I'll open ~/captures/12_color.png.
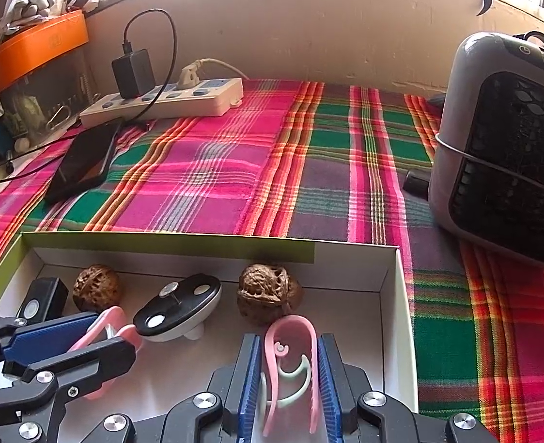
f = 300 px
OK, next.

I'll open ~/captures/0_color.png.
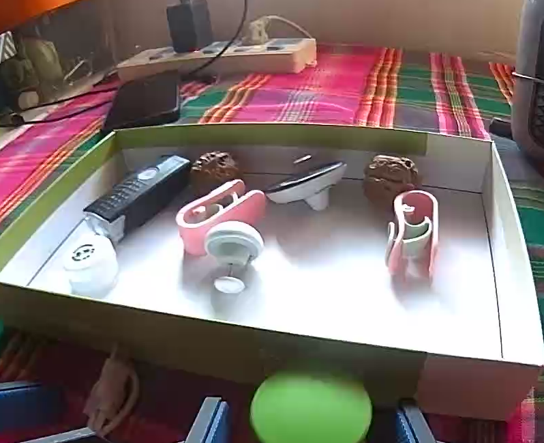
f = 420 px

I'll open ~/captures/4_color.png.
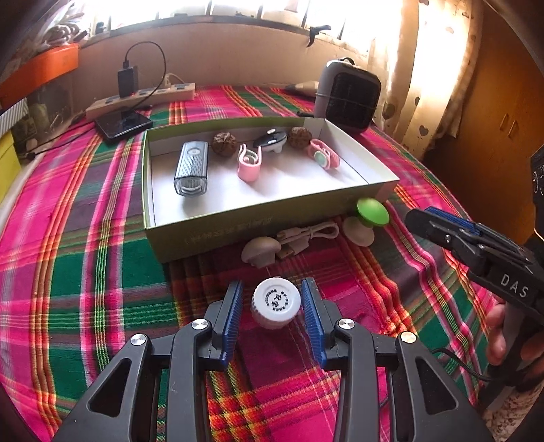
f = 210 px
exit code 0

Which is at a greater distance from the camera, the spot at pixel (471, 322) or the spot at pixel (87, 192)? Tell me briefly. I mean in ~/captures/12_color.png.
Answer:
I think the spot at pixel (87, 192).
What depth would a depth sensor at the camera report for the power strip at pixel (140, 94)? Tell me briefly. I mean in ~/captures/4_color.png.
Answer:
It's 30.0 cm away.
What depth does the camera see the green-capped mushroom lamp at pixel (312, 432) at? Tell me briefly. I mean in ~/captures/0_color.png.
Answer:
10.0 cm or so.
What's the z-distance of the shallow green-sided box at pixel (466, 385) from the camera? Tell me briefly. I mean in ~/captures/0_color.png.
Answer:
11.2 cm from the camera.
